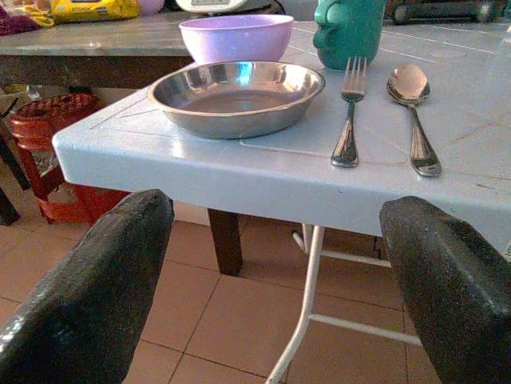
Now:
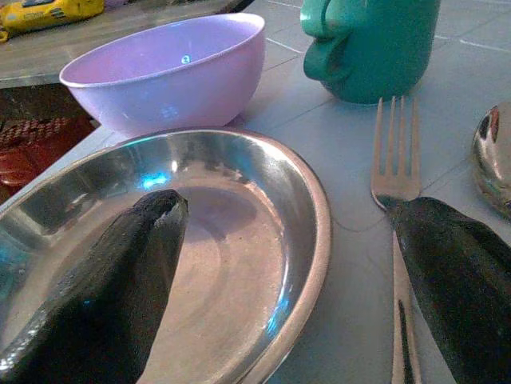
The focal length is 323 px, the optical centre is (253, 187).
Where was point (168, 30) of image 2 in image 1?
[231, 19]
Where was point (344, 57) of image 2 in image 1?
[334, 39]
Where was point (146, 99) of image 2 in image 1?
[237, 40]
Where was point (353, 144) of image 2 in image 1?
[334, 82]
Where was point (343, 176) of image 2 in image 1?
[329, 90]
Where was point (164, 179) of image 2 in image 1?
[238, 83]
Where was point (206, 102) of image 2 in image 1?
[265, 48]
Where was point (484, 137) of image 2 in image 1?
[391, 76]
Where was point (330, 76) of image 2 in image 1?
[326, 46]
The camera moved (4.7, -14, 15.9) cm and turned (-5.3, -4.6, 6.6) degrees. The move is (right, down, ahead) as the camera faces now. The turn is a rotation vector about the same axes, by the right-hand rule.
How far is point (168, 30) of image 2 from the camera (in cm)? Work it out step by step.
Match in image 1: (231, 19)
Lens distortion: small
Without the rotation = (231, 19) rotated by (5.3, 4.6, -6.6) degrees = (235, -18)
Disparity in x = 235 - 168 = 67 px
Pixels from centre = 235 - 253 = -18 px
Depth = (focal length * move right - pixels from centre * move ahead) / disparity = (323 * 4.7 - (-18) * 15.9) / 67 = (1518.1 - (-286.2)) / 67 = 1804.3 / 67 = 26.9 cm
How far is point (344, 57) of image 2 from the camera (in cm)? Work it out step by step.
Match in image 1: (334, 39)
Lens distortion: small
Without the rotation = (334, 39) rotated by (5.3, 4.6, -6.6) degrees = (346, -13)
Disparity in y = -13 - 57 = -70 px
Pixels from centre = -13 - 187 = -200 px
Depth = (focal length * move down - pixels from centre * move ahead) / disparity = (323 * (-14) - (-200) * 15.9) / (-70) = (-4522 - (-3180)) / (-70) = -1342 / (-70) = 19.2 cm
